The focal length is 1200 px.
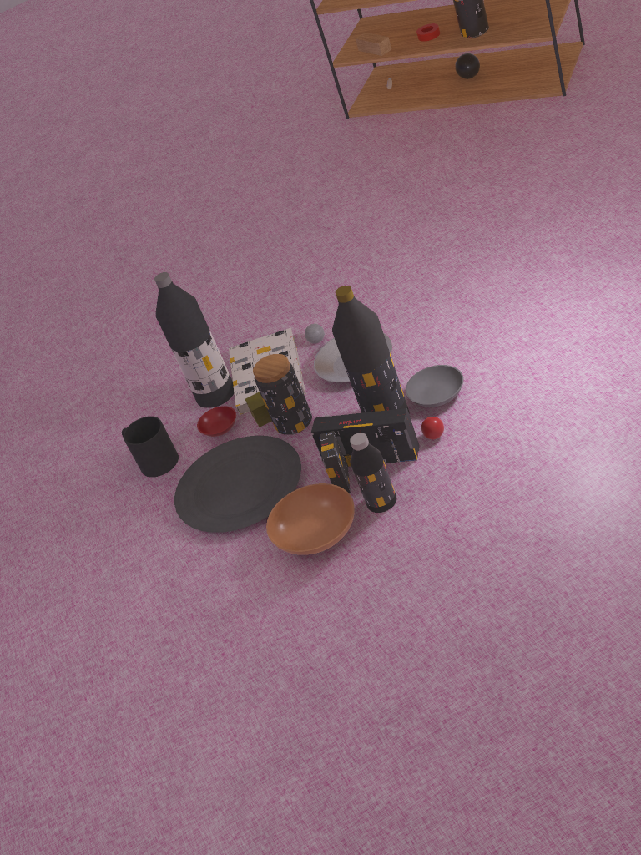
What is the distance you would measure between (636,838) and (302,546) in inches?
31.16

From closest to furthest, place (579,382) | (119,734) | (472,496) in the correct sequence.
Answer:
1. (119,734)
2. (472,496)
3. (579,382)

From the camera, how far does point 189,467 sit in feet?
7.793

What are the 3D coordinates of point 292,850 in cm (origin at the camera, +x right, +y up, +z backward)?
(-4.0, -59.9, -170.3)

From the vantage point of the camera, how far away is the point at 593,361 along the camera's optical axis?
7.480 feet

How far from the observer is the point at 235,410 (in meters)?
2.493

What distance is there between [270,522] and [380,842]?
2.159 feet

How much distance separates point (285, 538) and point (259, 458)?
247 millimetres

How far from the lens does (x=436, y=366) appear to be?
2360 millimetres

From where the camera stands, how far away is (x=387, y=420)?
85.65 inches

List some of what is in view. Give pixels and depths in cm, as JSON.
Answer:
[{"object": "mug", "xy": [150, 446], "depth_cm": 235.8}, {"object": "bowl", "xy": [435, 385], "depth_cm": 235.7}]

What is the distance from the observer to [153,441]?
2.355 metres

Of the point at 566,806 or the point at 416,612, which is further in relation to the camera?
the point at 416,612

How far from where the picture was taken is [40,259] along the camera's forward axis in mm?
3236

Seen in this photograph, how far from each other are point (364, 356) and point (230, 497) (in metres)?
0.378

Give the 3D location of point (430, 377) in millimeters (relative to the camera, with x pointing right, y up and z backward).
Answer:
(216, 98, -2364)

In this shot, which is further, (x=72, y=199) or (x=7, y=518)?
(x=72, y=199)

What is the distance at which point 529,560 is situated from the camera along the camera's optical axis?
6.449 feet
